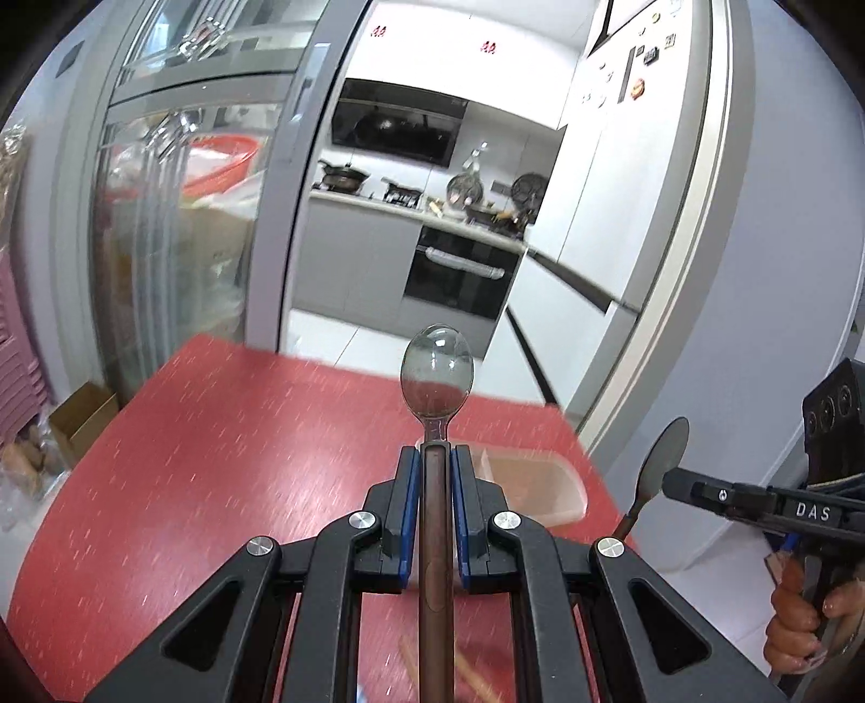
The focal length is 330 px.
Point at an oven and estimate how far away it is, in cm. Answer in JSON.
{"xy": [458, 270], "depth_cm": 187.9}
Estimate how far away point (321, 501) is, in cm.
33.4
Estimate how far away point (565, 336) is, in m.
0.81
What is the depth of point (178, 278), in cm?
54.8
